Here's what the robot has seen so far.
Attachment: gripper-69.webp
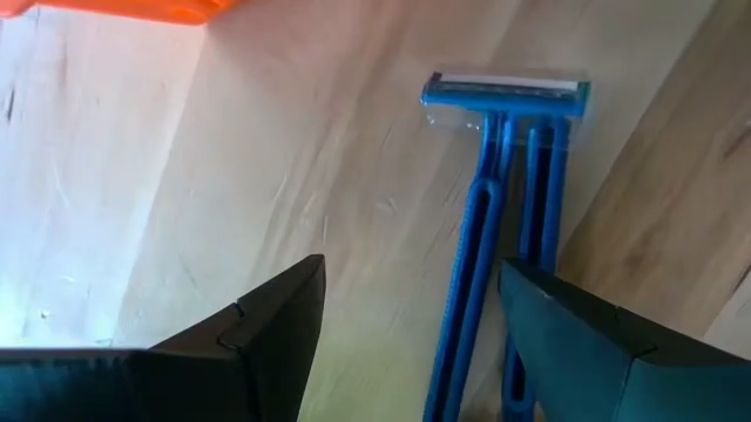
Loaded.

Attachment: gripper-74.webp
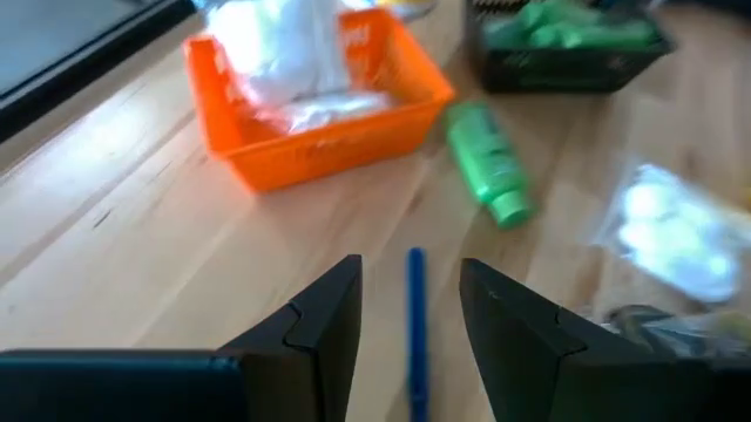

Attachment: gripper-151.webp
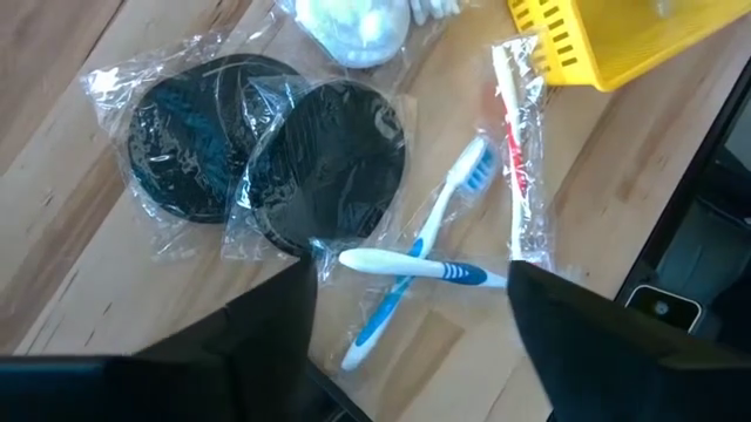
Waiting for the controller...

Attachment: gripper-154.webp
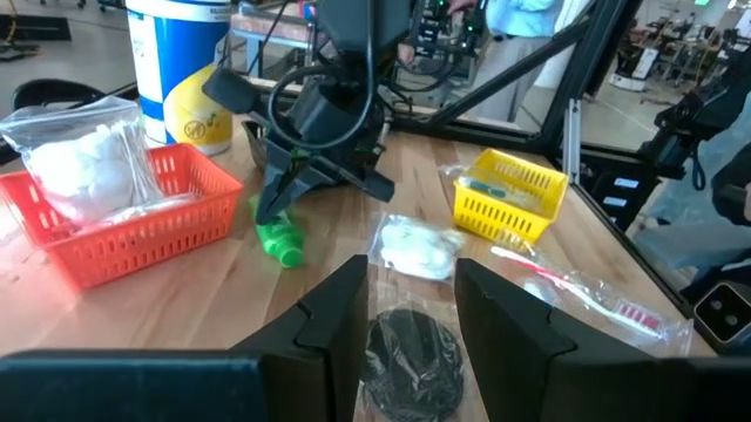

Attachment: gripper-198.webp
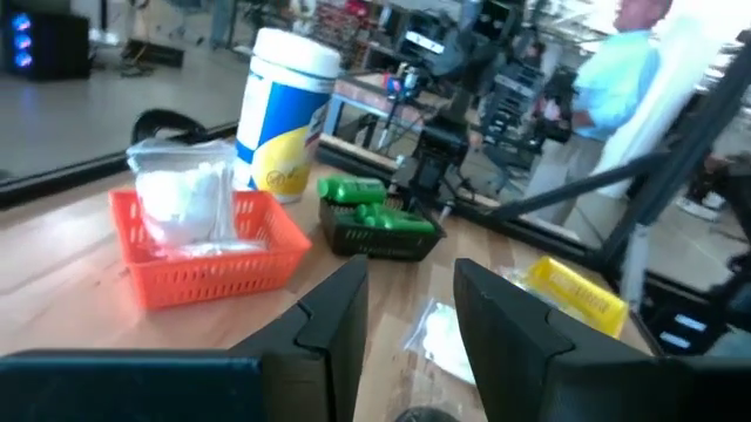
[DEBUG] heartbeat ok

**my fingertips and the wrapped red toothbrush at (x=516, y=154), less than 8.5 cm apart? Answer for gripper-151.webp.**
No

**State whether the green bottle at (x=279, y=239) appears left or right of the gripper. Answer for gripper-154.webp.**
left

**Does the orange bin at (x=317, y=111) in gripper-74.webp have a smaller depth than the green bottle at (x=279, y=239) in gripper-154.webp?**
Yes

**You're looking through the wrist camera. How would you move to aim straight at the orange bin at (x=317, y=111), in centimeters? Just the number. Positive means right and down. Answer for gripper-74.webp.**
(-4.7, -3.5)

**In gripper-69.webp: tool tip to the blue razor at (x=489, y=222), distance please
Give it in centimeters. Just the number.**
2.7

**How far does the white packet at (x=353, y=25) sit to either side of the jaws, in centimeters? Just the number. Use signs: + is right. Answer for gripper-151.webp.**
-2.3

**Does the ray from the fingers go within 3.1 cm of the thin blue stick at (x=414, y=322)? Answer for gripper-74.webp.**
No

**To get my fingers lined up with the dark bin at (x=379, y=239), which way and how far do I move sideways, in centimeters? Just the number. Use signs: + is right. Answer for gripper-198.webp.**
-1.0

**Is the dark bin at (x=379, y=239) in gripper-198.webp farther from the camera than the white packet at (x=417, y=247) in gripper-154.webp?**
Yes

